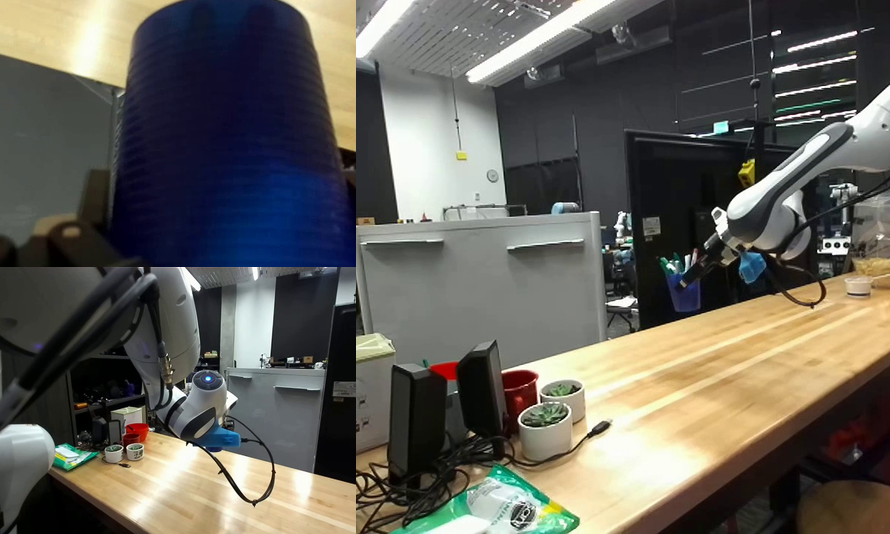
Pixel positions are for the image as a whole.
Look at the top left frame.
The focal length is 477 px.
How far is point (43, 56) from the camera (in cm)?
42.4
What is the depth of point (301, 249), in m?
0.116
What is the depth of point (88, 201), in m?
0.135
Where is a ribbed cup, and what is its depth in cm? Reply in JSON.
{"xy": [232, 126], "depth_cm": 12.9}
